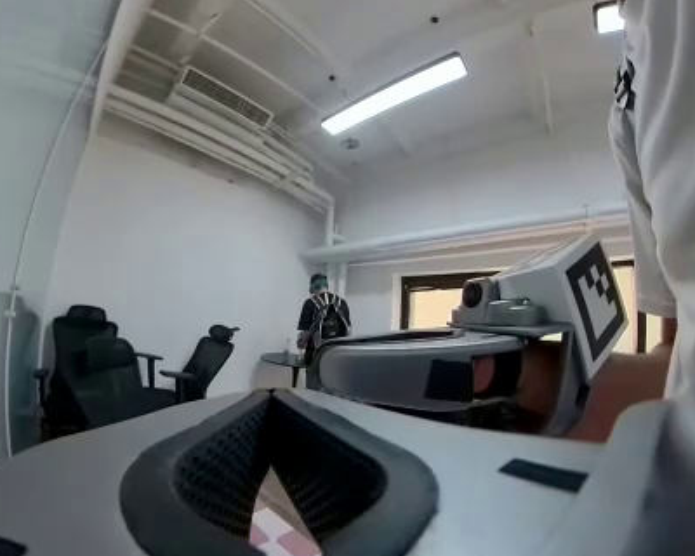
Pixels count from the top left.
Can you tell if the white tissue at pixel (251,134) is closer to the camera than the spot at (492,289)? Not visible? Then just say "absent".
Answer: absent
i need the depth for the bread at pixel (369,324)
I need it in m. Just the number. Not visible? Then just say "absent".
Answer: absent
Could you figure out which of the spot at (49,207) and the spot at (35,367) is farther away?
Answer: spot at (35,367)
